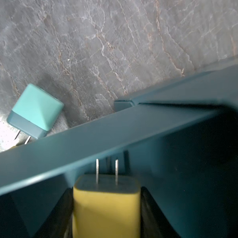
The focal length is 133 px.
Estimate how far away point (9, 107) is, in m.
0.16
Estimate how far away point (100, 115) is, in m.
0.18
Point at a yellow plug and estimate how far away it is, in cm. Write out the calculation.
Pixel: (104, 216)
Edge pixels: (73, 198), (140, 198)
Size in pixels = 140 - 73 = 67 px
Real size ≈ 4.0 cm
Distance = focal length · real size / size in pixels = 133 · 4.0 / 67 = 7.9 cm
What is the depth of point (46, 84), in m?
0.16
